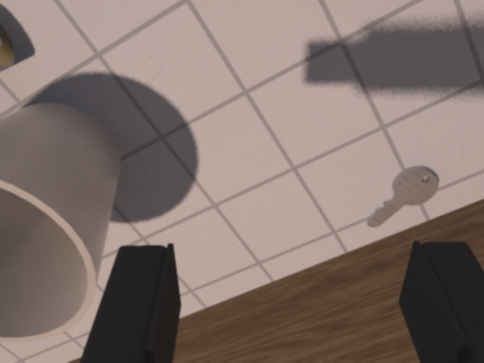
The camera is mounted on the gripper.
Lateral shift needed to align the end effector with the point at column 311, row 230? Answer: Roughly 2.6 cm right for the point at column 311, row 230.
The cup at column 23, row 239 right of the gripper? Answer: No.
Could you tell me how far to the left or right the key at column 406, row 192 is from the fingers? Answer: Something like 7.3 cm right.
Horizontal alignment with the point at column 108, row 166 requires moving which way, left or right? Answer: Should be left.
What distance separates the key at column 406, row 192 from the camera? Answer: It's about 23.1 cm away.
